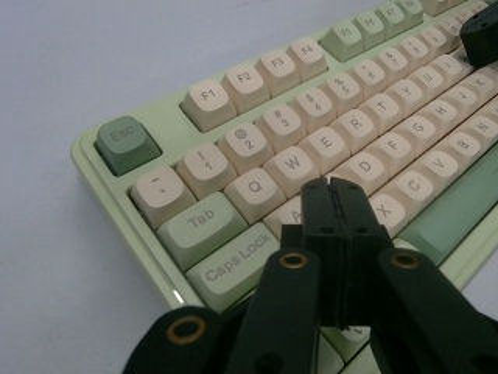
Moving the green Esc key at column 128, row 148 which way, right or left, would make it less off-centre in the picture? right
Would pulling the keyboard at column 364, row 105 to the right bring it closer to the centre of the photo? no
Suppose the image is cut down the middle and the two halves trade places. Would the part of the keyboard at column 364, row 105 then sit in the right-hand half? no
